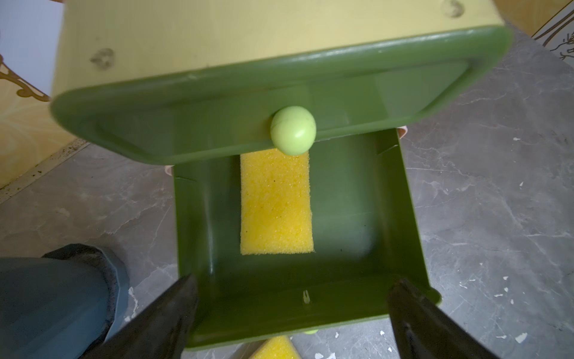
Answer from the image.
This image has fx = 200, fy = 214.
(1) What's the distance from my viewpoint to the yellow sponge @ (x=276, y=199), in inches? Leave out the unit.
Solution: 7.5
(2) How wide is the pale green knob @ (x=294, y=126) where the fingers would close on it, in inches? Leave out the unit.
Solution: 0.9
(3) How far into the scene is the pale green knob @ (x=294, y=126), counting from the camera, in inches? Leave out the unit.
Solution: 3.7
